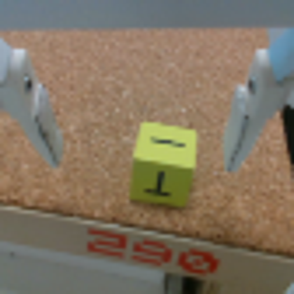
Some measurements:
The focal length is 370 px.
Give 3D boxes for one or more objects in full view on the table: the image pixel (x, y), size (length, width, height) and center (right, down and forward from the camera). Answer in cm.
1. yellow cube: [162, 155]; [3.4, 3.3, 3.5]; [0.9, 1.2, 21.8] cm

